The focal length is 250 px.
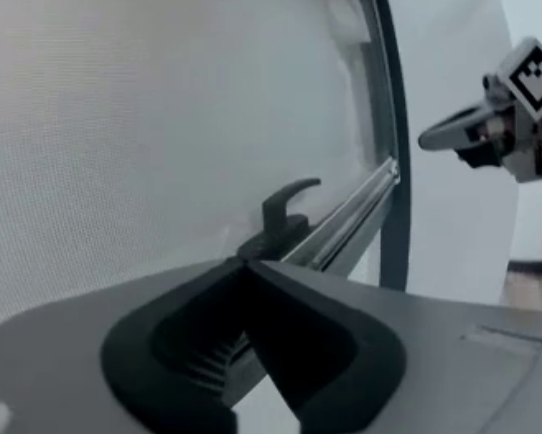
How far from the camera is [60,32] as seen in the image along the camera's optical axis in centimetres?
10.8

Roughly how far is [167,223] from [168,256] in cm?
3.2

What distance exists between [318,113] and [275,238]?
0.248 metres

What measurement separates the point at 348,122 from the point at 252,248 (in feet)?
1.253

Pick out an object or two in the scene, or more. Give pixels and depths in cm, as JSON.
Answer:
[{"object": "bar", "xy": [350, 213], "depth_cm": 38.8}, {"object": "handle", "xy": [282, 210], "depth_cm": 30.2}]

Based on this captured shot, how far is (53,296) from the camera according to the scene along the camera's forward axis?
5.96 inches

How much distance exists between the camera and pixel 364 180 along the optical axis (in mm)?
490

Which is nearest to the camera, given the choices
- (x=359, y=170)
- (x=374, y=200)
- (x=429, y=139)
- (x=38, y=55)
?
(x=38, y=55)

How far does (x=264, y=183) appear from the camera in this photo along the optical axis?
31.7 cm

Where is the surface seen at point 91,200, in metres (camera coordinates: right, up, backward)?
(-0.135, 0.005, -0.163)

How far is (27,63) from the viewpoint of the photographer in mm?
100

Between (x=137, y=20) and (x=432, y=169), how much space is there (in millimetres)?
651

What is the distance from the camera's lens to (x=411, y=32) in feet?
1.437

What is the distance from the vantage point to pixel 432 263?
643 mm

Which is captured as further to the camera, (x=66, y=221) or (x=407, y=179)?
(x=407, y=179)

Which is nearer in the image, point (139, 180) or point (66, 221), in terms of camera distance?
point (66, 221)

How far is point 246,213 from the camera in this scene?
0.976 ft

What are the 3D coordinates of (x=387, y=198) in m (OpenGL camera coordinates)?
(0.246, 0.029, -0.513)
